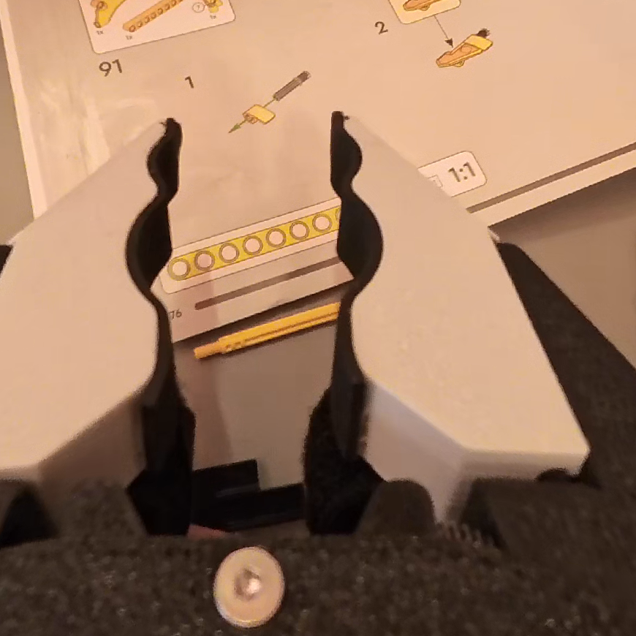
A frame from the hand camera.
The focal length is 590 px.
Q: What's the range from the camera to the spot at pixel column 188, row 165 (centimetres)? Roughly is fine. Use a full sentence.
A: Relative to the camera, the spot at pixel column 188, row 165 sits at a depth of 19 centimetres.
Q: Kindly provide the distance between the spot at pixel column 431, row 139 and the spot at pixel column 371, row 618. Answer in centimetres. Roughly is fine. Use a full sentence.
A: The actual distance between the spot at pixel column 431, row 139 and the spot at pixel column 371, row 618 is close to 17 centimetres.
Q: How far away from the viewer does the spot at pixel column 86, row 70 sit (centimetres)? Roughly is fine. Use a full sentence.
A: Seen from the camera, the spot at pixel column 86, row 70 lies at a depth of 19 centimetres.
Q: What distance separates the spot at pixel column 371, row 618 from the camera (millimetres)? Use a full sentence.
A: The spot at pixel column 371, row 618 is at a depth of 56 millimetres.
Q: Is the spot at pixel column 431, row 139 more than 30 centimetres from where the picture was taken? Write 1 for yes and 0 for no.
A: 0
